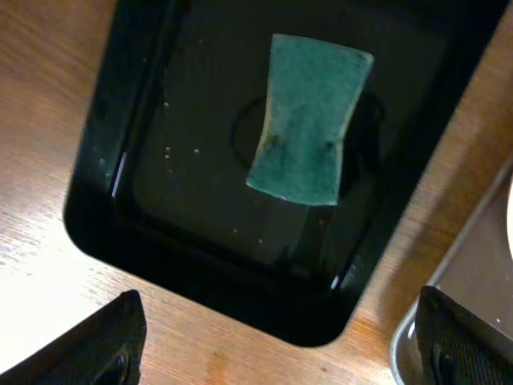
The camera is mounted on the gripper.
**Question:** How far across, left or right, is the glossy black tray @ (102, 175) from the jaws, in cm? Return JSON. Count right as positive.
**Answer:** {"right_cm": -12.1}

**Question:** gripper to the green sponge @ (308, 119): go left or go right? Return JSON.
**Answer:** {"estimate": "right"}

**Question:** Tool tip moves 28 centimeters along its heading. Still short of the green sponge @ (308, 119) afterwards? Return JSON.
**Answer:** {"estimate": false}

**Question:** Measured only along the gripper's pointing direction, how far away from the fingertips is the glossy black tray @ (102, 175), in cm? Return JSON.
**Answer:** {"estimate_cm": 15.6}

